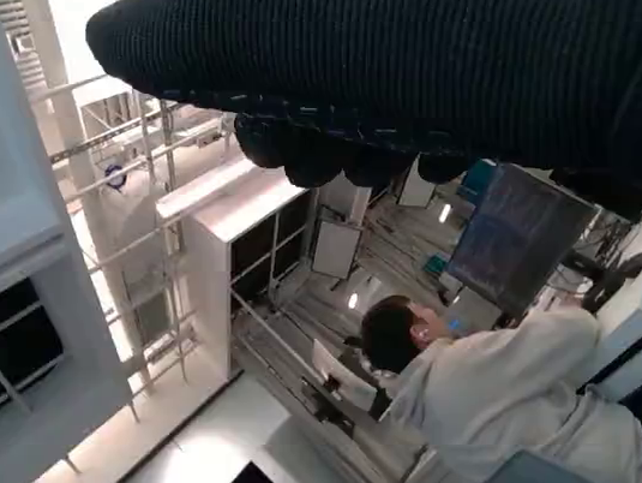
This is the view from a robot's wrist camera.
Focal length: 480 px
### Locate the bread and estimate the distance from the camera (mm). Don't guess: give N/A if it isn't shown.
N/A

### what is distance between the spot at 451,31 and the person at pixel 471,382
In mm, please. Don't guess: give N/A if it isn't shown.
approximately 1073 mm

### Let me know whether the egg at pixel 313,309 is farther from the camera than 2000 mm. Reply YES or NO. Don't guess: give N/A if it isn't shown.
N/A

